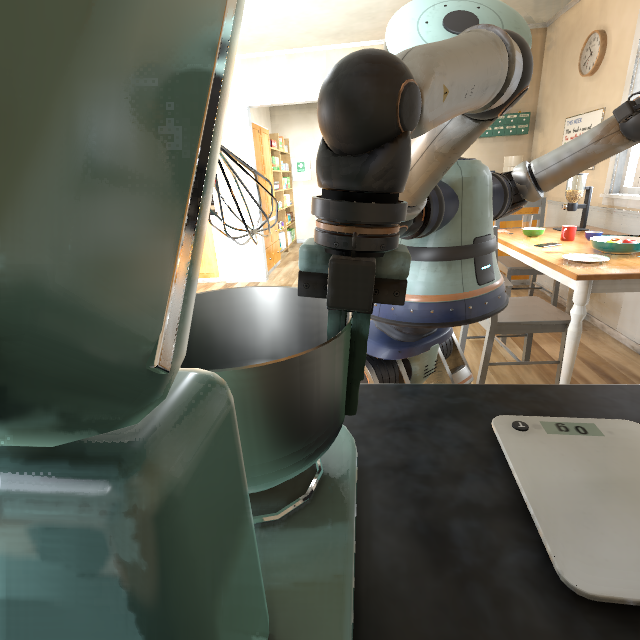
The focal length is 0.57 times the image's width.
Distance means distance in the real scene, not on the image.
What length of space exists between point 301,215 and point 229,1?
7.633 m

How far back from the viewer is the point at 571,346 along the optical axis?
1.850 m

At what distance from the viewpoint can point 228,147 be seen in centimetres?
437.9

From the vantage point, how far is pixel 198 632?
143mm

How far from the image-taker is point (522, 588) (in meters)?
0.292

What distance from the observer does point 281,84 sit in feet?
13.428

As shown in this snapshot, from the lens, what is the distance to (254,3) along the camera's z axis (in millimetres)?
2887

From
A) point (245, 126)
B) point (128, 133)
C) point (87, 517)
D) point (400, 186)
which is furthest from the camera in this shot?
point (245, 126)

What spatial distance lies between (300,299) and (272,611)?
272mm

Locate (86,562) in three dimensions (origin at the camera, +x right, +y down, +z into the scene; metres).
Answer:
(-0.075, 0.078, 0.121)

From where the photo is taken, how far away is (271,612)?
0.259 m

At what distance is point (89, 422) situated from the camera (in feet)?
0.305

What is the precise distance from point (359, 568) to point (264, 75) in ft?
15.650

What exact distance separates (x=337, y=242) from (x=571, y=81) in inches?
166.49

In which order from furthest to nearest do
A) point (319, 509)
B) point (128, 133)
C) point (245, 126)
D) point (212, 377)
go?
point (245, 126), point (319, 509), point (212, 377), point (128, 133)

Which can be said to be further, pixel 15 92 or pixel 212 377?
pixel 212 377

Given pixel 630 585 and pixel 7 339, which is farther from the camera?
pixel 630 585

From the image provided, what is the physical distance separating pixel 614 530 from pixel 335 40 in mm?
4566

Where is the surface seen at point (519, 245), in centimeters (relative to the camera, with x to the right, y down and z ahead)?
(124.9, -46.7, 235.6)

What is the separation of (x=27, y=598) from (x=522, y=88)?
21.98 inches

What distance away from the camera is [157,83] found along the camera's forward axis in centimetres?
10.2

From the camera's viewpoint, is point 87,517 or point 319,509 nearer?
point 87,517

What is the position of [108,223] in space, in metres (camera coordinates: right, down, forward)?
(-0.046, -0.021, 0.081)
